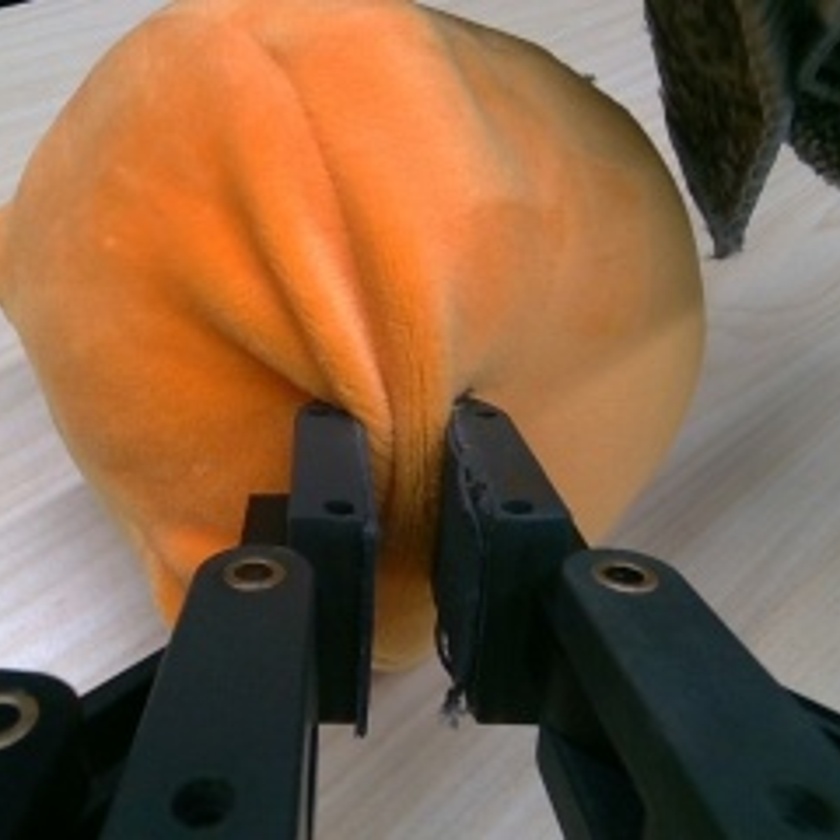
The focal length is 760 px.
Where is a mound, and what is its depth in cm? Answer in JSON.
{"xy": [344, 264], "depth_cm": 9.3}
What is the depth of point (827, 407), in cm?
22.2
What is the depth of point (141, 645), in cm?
16.9
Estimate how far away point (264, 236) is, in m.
0.10
